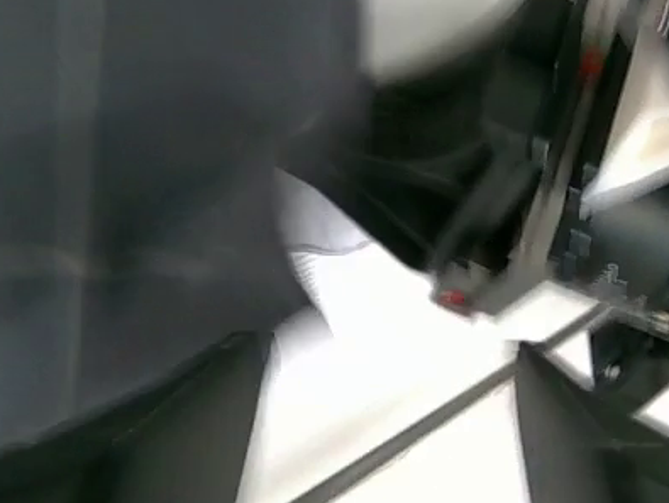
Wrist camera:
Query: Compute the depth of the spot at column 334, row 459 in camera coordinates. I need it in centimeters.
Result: 42.3 centimeters.
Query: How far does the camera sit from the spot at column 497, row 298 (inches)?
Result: 7.7 inches.
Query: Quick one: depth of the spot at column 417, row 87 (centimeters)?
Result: 19.5 centimeters.
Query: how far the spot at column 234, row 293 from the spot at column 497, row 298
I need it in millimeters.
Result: 197 millimeters.
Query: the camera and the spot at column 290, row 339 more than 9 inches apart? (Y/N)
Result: Y.
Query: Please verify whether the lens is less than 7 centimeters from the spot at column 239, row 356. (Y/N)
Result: N.
